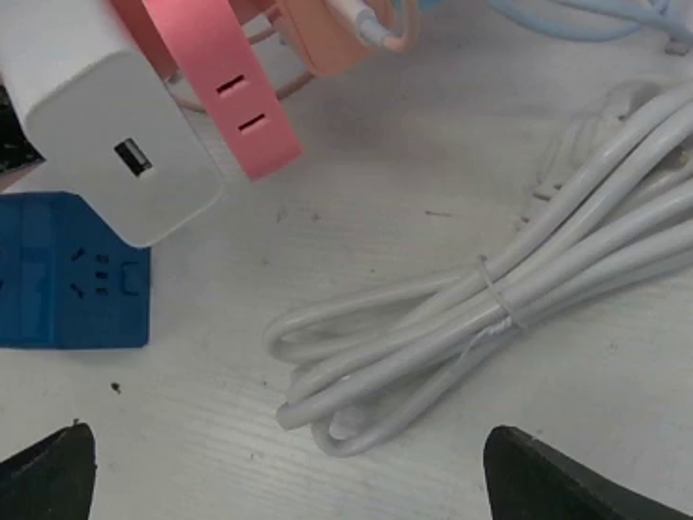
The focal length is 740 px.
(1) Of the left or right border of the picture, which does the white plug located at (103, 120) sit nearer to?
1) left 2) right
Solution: 1
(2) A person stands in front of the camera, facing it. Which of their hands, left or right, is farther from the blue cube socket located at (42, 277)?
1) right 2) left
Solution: 2
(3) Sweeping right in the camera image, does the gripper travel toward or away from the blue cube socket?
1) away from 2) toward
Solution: 1
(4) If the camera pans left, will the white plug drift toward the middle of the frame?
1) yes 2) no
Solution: 1
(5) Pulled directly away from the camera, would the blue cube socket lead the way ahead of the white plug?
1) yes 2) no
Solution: 1
